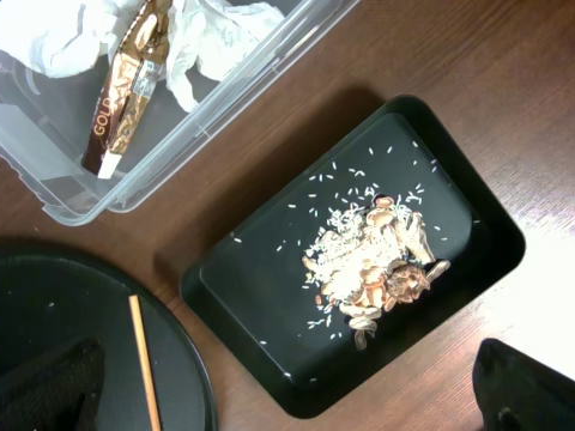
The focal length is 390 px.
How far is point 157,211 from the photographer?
37.8 centimetres

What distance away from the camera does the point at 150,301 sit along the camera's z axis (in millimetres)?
383

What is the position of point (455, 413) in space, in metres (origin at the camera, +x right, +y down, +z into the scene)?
(0.178, 0.209, 0.408)

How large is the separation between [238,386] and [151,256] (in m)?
0.162

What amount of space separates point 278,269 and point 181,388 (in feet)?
0.533

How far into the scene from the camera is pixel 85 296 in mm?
387

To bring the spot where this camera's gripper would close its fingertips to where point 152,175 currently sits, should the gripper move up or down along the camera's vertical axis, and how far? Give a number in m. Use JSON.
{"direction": "up", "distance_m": 0.070}

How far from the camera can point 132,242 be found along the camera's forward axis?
38.3 centimetres

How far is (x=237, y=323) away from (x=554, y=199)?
0.335 m

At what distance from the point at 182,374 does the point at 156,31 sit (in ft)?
1.066

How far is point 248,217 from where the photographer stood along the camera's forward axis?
361 mm

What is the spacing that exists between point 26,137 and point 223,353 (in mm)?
267

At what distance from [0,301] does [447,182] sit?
458mm

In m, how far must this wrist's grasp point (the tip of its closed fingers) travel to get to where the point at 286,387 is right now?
0.331

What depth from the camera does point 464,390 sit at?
40.5cm

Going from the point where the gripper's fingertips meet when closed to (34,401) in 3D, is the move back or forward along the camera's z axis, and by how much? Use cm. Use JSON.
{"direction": "back", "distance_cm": 2.5}

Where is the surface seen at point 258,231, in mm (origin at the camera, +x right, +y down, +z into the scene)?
(-29, 16, 379)

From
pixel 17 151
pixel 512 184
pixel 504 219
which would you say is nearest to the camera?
pixel 17 151

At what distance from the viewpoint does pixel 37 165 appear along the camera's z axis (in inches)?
11.52

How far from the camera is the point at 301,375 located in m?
0.401

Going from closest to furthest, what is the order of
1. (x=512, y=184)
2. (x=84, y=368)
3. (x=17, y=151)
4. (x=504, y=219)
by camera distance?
(x=84, y=368) → (x=17, y=151) → (x=504, y=219) → (x=512, y=184)

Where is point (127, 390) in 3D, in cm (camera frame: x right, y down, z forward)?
(-16.7, 18.3, 40.3)

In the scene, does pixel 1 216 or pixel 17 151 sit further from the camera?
pixel 1 216

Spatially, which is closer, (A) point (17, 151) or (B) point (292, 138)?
(A) point (17, 151)

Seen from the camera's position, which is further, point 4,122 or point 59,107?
point 59,107

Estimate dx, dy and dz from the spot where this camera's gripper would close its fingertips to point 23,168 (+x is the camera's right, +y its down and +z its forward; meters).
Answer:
(-0.189, -0.069, 0.181)

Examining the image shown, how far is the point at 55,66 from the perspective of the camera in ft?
1.076
